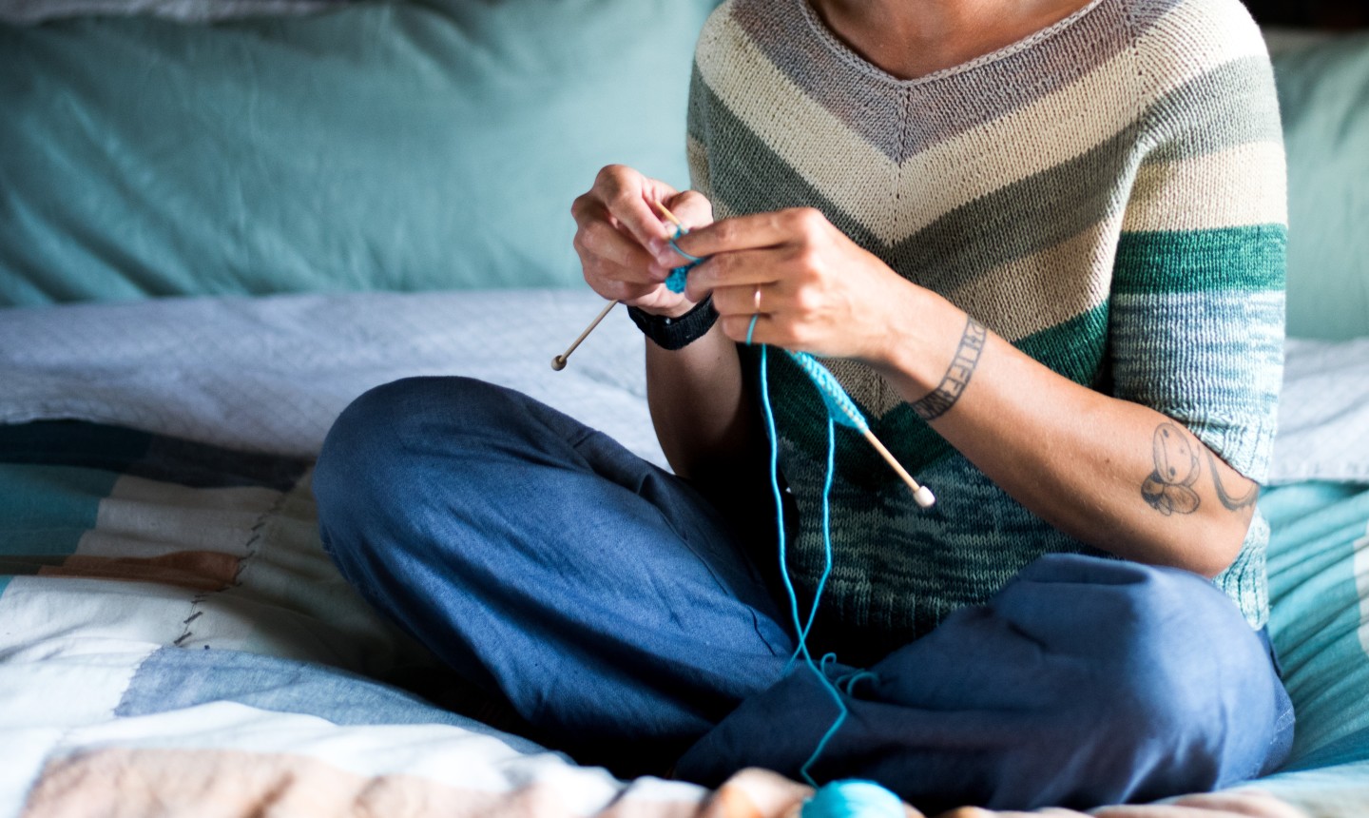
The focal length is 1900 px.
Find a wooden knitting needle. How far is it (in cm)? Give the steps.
Pixel: (890, 459)
Edges: (657, 202), (931, 503)
Apparent size = √((931 - 657)² + (503 - 202)²) = 407 px
True size ≈ 23.0 cm
Distance from the camera = focal length · true size / apparent size = 1900 · 23.0 / 407 = 107.4 cm
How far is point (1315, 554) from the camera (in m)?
1.394
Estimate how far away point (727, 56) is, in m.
1.340
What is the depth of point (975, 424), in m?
1.076
